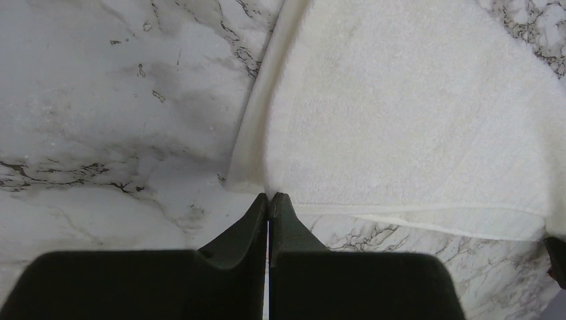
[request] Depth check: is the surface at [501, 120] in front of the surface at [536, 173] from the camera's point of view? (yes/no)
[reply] Yes
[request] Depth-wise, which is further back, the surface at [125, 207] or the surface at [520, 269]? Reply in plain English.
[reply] It's the surface at [520, 269].
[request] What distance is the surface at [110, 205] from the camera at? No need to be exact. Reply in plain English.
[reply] Roughly 14 centimetres.
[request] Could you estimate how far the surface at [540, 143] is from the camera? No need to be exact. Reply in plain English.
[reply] Its depth is about 28 centimetres.
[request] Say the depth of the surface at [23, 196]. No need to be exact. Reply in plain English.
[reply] 12 centimetres.
